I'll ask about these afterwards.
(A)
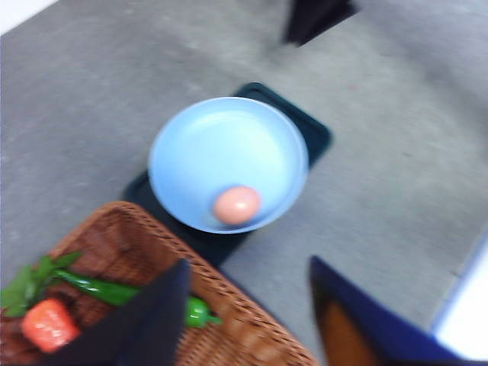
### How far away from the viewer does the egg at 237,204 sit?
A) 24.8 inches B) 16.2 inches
B)

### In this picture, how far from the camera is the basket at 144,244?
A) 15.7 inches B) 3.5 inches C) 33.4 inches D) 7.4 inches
A)

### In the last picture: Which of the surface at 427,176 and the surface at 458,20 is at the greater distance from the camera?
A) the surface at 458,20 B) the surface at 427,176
A)

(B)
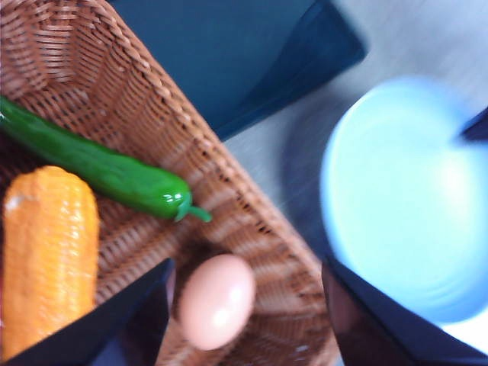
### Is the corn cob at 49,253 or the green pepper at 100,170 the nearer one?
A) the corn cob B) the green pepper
A)

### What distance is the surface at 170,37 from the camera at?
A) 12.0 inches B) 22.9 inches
A)

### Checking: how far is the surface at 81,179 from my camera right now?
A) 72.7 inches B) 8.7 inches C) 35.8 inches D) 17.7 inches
B)

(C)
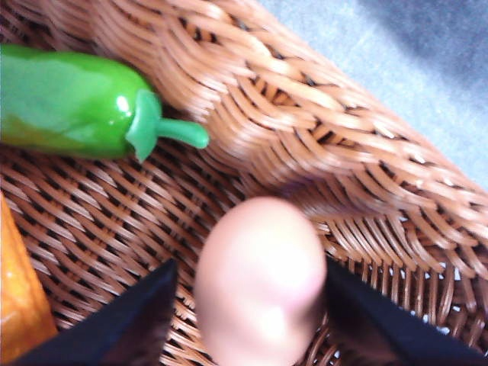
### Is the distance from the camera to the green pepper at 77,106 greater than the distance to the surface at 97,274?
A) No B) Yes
A)

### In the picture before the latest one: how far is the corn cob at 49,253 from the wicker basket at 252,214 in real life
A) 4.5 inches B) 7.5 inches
A)

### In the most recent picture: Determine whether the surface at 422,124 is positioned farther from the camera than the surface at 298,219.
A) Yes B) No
A)

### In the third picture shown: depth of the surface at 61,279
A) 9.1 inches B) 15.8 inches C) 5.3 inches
C)

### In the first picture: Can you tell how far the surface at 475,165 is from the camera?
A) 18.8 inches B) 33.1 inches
A)

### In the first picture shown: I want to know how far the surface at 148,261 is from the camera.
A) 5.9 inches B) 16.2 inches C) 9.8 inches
B)

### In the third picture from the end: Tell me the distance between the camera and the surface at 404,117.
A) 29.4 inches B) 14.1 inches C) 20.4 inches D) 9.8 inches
C)

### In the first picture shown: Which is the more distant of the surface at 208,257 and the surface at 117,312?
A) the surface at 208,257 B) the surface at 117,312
A)

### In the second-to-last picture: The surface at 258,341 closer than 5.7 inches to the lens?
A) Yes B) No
B)

